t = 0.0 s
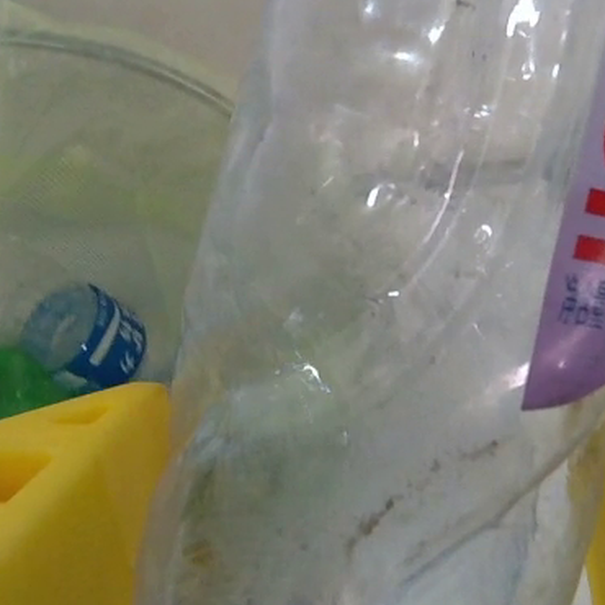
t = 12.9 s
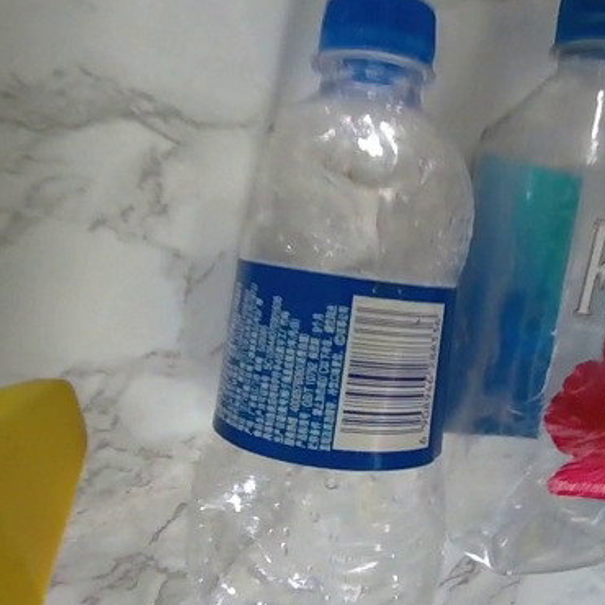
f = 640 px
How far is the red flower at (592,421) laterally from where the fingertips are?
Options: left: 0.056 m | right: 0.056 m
right: 0.056 m

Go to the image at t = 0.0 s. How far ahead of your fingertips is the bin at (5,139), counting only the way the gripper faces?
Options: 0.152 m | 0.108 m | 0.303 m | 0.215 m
0.215 m

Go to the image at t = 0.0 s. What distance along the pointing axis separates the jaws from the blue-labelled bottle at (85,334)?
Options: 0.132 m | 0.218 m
0.218 m

